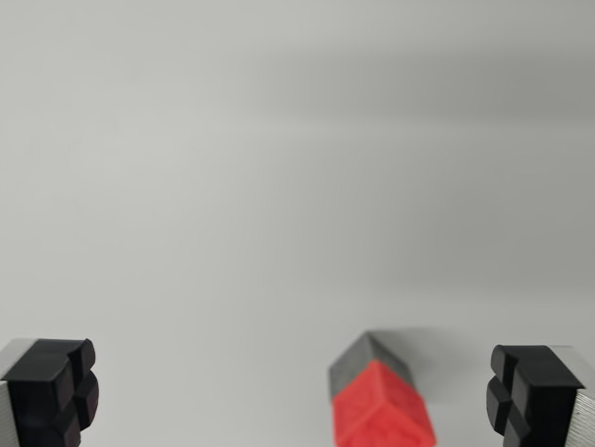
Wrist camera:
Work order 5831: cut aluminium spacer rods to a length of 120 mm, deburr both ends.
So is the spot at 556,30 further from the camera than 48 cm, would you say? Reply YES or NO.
NO.
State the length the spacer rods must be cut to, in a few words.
120 mm
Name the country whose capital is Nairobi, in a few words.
Kenya
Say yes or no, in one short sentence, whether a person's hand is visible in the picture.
No, there is no person's hand in view.
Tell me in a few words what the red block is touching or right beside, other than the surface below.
a grey block
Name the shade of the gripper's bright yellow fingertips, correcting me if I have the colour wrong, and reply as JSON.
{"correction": "the fingertips are not yellow", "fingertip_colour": "black"}
